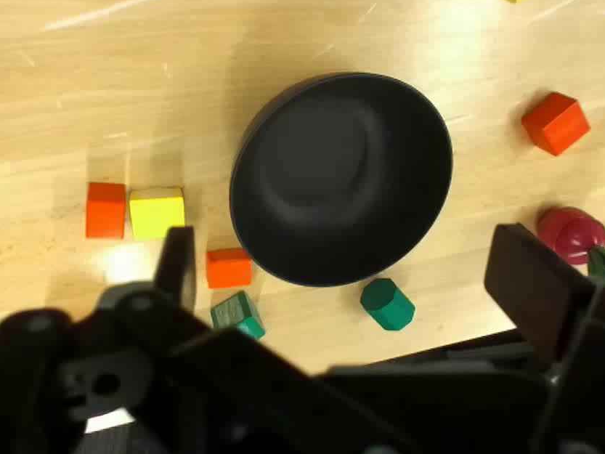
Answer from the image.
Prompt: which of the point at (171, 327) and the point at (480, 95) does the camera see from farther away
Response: the point at (480, 95)

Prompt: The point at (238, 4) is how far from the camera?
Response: 37.0 centimetres

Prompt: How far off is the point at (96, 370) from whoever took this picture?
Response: 10.8 centimetres

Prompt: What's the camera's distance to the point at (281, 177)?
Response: 43.9 centimetres

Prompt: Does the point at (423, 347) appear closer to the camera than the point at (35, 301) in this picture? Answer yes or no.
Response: no

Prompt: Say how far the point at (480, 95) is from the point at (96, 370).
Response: 42.8 centimetres

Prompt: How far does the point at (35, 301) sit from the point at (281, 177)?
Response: 23.1 centimetres

